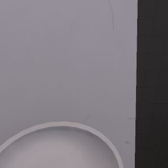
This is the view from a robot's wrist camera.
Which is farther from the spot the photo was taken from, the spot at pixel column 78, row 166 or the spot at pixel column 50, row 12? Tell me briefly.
The spot at pixel column 78, row 166 lies farther out.

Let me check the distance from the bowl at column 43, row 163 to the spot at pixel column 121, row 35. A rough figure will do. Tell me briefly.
106 millimetres

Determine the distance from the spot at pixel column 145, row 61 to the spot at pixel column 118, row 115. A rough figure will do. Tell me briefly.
roughly 45 millimetres

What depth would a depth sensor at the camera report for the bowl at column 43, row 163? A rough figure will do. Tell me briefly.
171 millimetres, roughly.

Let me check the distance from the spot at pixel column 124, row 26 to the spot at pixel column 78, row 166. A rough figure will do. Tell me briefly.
roughly 106 millimetres

